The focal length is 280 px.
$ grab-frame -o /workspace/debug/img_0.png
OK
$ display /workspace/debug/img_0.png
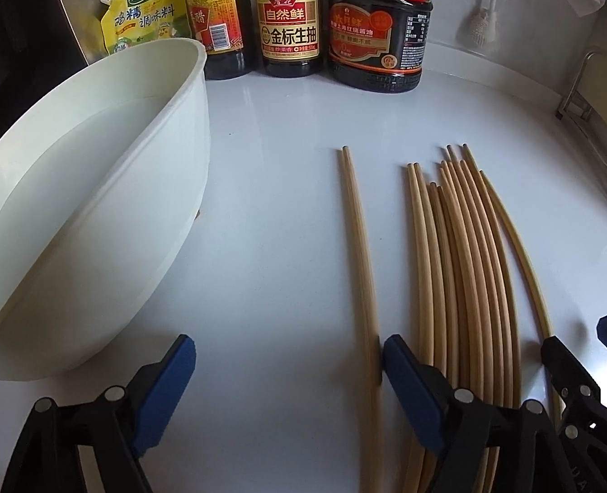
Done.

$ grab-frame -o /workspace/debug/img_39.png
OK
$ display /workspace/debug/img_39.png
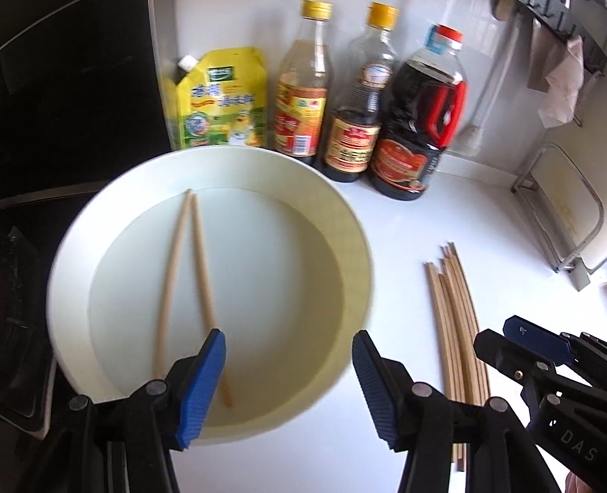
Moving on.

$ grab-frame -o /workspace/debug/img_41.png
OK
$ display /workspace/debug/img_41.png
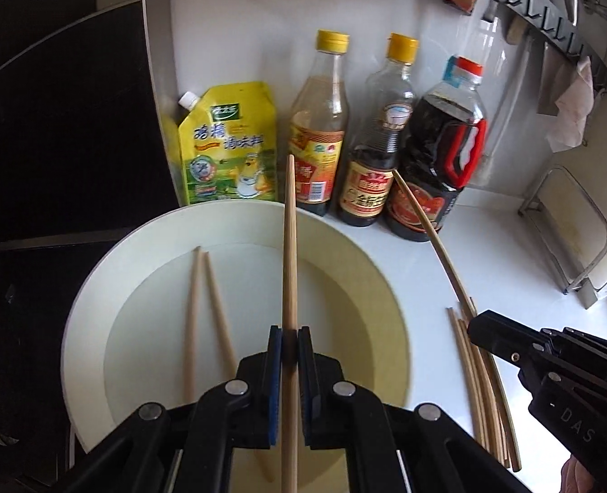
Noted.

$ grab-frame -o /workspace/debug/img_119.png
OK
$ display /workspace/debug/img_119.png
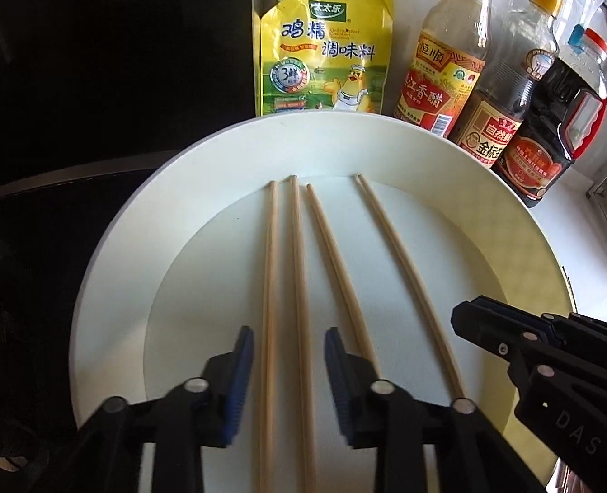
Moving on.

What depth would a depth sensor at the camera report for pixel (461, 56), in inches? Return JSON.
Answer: {"result_in": 6.4}
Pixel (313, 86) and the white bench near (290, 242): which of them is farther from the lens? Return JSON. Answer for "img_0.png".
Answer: {"result": "pixel (313, 86)"}
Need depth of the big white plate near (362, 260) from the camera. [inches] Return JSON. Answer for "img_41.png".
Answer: {"result_in": 10.0}
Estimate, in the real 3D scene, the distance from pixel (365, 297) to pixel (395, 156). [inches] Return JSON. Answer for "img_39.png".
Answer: {"result_in": 8.8}
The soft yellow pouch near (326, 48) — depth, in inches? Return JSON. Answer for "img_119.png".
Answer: {"result_in": 8.4}
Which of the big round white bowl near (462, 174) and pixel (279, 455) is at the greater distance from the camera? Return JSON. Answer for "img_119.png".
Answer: {"result": "big round white bowl near (462, 174)"}
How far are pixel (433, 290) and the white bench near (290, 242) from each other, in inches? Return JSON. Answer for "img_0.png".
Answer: {"result_in": 3.1}
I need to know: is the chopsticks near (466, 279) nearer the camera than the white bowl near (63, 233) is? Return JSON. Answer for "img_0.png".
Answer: {"result": false}
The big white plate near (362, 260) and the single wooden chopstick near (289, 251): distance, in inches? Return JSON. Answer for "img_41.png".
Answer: {"result_in": 4.6}
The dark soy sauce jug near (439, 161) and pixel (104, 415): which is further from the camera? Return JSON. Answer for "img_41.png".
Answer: {"result": "dark soy sauce jug near (439, 161)"}
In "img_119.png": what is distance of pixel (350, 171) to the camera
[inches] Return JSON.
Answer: {"result_in": 8.3}
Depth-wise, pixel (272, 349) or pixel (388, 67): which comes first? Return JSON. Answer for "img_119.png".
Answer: {"result": "pixel (272, 349)"}
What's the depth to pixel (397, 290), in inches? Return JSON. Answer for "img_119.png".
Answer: {"result_in": 6.8}
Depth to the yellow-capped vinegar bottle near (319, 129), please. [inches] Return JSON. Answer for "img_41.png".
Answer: {"result_in": 11.1}
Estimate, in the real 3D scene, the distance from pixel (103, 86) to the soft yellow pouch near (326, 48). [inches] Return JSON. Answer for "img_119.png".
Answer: {"result_in": 8.1}
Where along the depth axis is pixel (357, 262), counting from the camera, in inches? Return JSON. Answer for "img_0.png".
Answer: {"result_in": 5.6}
